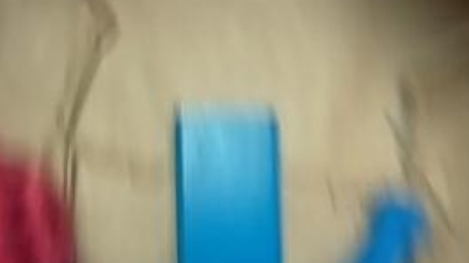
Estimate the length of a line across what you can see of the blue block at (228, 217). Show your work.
Physical span ≈ 2.9 cm
Edge pixels: (176, 217), (279, 217)
Span in pixels = 279 - 176 = 103 px
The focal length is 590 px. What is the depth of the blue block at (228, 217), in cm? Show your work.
Depth = focal length * physical span / span in pixels = 590 * 2.9 / 103 = 16.6 cm
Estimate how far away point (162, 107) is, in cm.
17.2
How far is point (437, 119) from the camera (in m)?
0.185
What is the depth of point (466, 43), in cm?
18.9
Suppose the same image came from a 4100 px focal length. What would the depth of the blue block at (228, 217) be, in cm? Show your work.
Depth = focal length * physical span / span in pixels = 4100 * 2.9 / 103 = 115.4 cm
